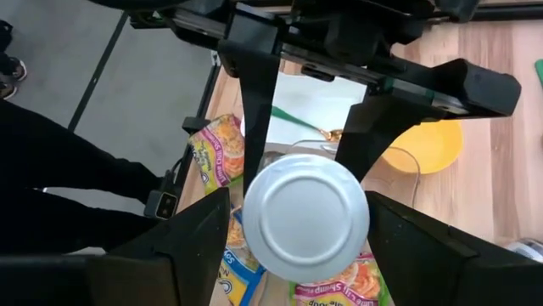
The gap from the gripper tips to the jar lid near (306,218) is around 1.6 cm.
